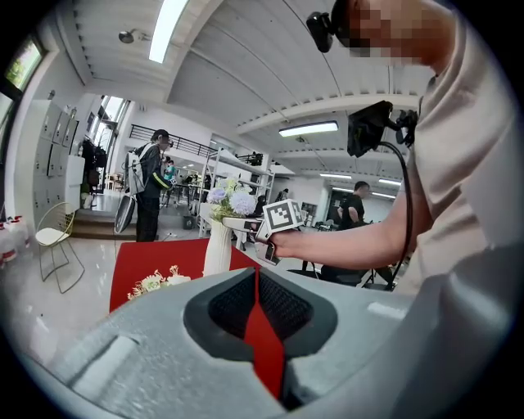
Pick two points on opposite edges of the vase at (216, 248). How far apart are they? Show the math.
Physical size: about 7.8 cm
Opposite edges: (207, 247), (230, 250)
Size in the image = sqrt((230 - 207)^2 + (250 - 247)^2) = 23 px
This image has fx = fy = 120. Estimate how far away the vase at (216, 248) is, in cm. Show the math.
Depth = focal length * physical size / size in the image = 120 * 7.8 / 23 = 40.7 cm
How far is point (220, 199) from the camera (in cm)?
34.4
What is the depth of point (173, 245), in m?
0.567
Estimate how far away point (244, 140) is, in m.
3.433
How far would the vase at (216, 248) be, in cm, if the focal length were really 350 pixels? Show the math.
Depth = focal length * physical size / size in the image = 350 * 7.8 / 23 = 118.7 cm
